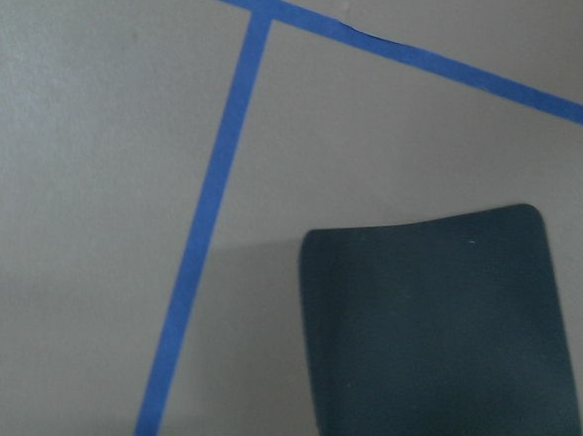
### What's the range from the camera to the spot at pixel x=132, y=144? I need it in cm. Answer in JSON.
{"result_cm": 20.1}

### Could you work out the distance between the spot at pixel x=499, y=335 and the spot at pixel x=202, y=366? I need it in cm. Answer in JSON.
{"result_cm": 13.5}

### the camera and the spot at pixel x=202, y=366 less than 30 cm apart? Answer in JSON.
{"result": true}

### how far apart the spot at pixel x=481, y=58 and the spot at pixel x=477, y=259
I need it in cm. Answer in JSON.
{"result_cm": 10.1}

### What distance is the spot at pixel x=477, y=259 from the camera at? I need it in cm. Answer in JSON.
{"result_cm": 21.4}

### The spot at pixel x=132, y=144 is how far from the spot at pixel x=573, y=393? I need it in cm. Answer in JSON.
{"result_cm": 23.4}

